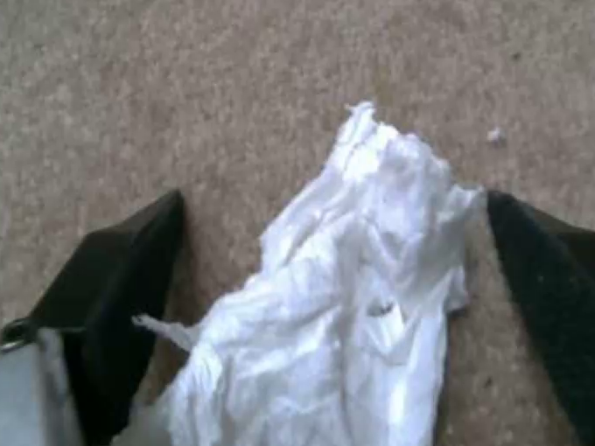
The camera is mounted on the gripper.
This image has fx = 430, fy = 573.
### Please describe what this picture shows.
The picture shows a close-up view of a crumpled white, paper-like item between two dark gripper fingers, above a speckled brownish surface.

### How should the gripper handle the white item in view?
Gently, to avoid tearing it.

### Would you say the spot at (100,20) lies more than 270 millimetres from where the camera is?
no

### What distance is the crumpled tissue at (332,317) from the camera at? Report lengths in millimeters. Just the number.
103

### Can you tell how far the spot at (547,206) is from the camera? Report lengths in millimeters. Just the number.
128

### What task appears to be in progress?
A gripper appears to be picking up or putting down a piece of crumpled tissue.

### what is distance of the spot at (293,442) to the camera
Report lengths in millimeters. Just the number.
95

